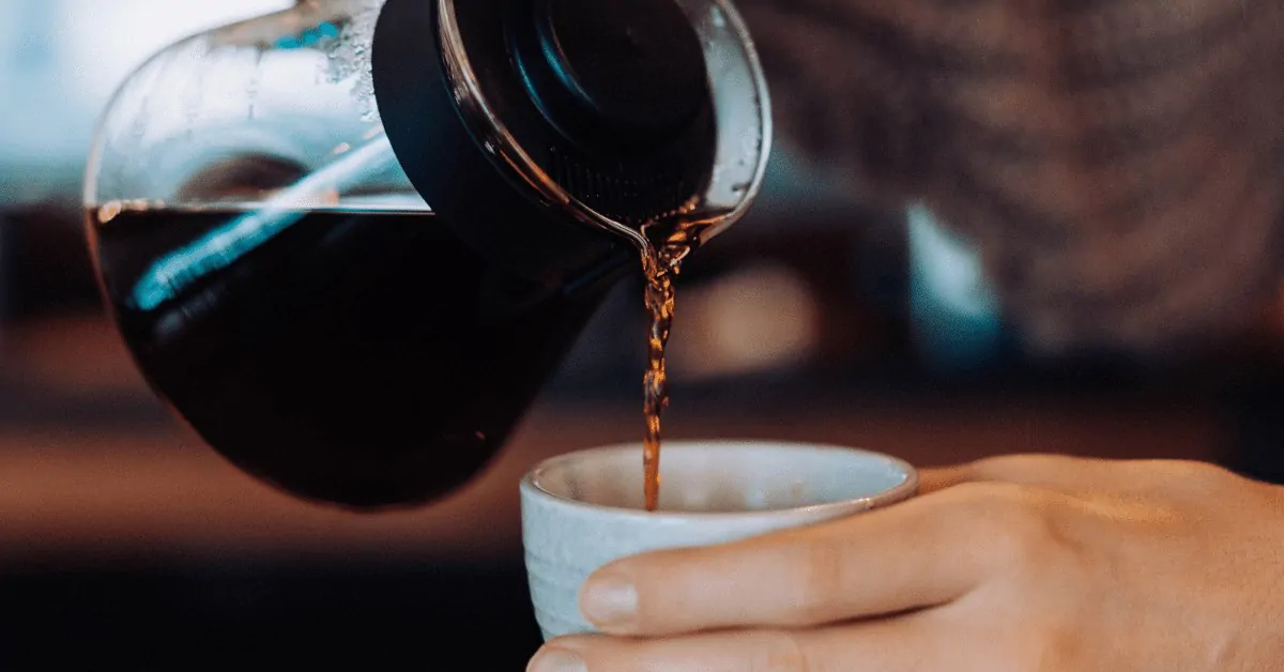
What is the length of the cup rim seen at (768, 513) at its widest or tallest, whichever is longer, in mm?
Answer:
About 77 millimetres.
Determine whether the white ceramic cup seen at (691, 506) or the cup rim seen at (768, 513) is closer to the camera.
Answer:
The cup rim.
